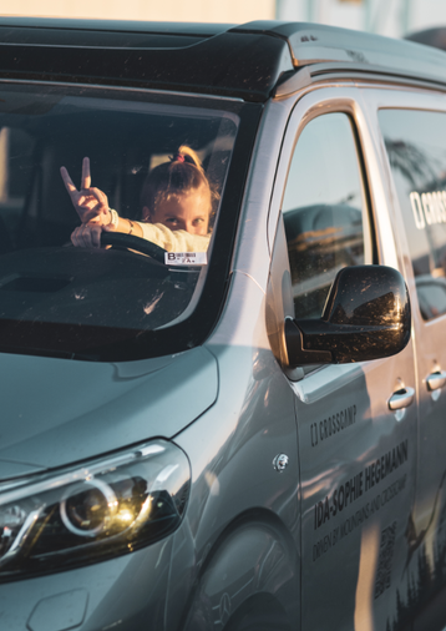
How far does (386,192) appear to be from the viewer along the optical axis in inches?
132

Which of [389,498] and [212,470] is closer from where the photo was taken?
[212,470]

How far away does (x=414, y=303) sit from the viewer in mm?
3364

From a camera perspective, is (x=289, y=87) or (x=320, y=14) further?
(x=320, y=14)

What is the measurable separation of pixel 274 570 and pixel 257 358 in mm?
441

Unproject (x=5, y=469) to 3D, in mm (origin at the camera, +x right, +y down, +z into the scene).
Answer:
(-369, 261, 1938)

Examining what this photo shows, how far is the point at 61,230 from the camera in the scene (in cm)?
273

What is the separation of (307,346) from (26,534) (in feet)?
2.82

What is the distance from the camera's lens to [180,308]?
2435mm

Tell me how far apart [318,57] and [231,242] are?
0.76 metres

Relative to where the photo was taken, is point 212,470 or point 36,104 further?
point 36,104

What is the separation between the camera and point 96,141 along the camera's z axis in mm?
2819

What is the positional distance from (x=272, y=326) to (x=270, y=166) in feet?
1.32

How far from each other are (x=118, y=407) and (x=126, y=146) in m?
0.92

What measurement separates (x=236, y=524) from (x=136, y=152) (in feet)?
3.29

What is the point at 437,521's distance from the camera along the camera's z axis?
3.54 metres

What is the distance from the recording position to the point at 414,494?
3.29 metres

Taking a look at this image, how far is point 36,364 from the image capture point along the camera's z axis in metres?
2.22

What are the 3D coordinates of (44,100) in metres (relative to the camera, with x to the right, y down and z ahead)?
(-0.46, -0.55, 2.90)

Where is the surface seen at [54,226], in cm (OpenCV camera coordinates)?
(-41, -22, 275)

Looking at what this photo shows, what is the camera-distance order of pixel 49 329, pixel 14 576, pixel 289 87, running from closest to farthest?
pixel 14 576 → pixel 49 329 → pixel 289 87

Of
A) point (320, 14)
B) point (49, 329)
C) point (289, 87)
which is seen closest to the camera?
point (49, 329)

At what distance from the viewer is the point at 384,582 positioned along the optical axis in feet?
10.1
